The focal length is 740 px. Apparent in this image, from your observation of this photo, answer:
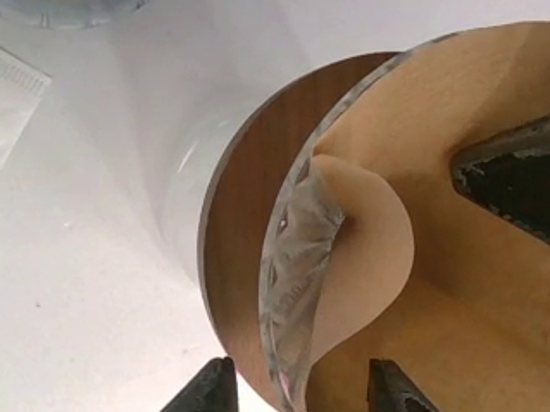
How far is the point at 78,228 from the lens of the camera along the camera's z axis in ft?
1.013

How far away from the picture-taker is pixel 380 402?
0.115 meters

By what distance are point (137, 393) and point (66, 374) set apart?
31 millimetres

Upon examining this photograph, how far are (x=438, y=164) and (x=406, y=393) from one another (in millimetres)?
66

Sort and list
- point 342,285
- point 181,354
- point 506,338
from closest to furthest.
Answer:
point 342,285 → point 506,338 → point 181,354

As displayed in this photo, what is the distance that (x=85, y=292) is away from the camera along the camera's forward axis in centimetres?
31.1

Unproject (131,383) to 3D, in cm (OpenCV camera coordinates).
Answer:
(-6.2, 7.7, 31.8)

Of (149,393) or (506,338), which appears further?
(149,393)

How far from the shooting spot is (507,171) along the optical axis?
0.154m

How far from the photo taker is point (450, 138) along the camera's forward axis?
0.159m

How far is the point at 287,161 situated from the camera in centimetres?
17.1

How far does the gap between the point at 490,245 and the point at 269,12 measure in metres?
0.179

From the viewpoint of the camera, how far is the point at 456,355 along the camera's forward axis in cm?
16.3

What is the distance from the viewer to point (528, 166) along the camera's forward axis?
0.148 metres

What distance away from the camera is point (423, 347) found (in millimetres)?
164

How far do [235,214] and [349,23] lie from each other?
18.4cm

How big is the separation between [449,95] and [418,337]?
56 millimetres

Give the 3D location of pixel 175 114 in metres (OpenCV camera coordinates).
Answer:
(-0.041, -0.037, 0.315)

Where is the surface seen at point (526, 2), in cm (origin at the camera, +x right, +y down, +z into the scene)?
(11.7, -9.4, 35.0)

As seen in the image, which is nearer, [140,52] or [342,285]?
[342,285]

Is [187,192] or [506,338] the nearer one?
[506,338]

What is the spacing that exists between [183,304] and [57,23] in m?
0.124

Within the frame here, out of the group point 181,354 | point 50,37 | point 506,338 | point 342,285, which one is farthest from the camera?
point 181,354
